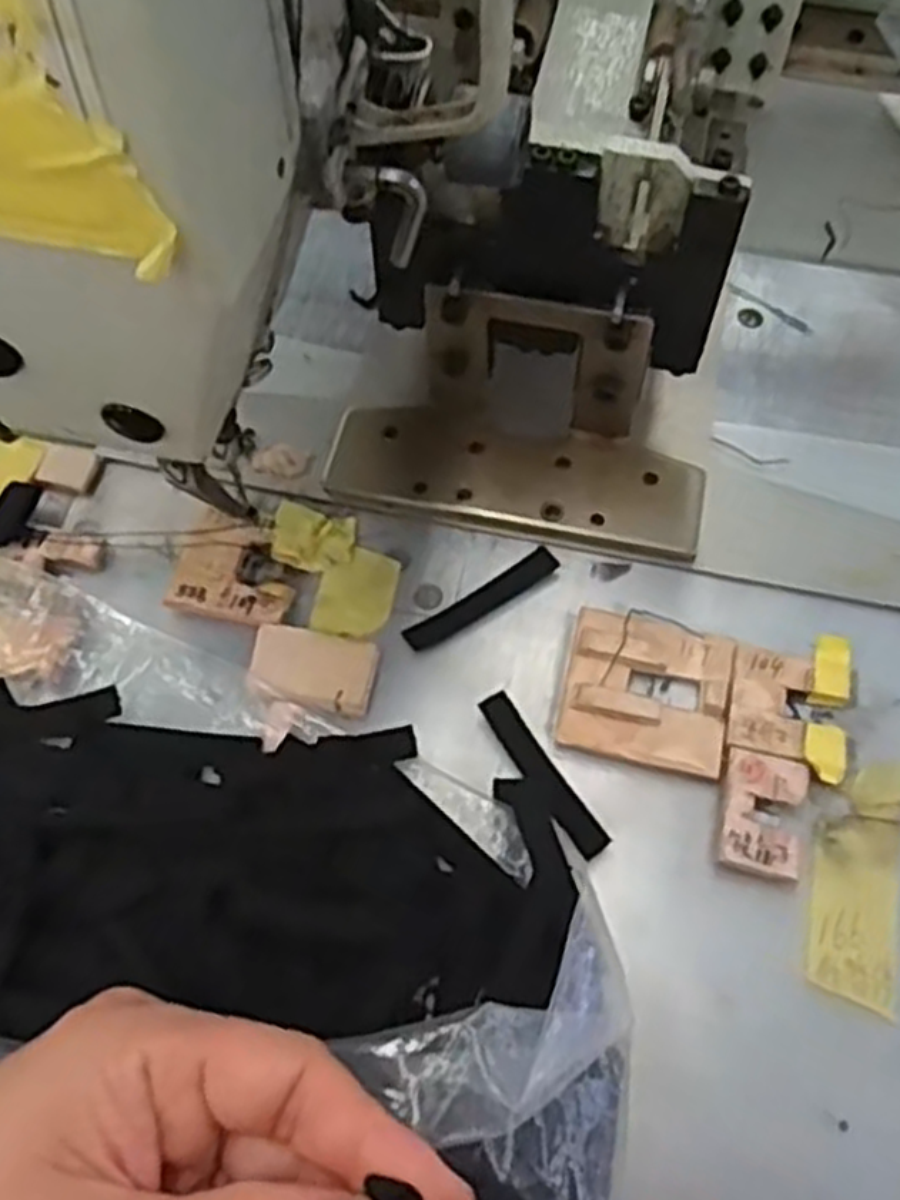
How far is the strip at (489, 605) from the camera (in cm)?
32.2
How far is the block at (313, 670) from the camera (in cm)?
30.5
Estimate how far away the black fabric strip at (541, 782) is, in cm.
29.4
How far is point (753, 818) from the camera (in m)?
0.287
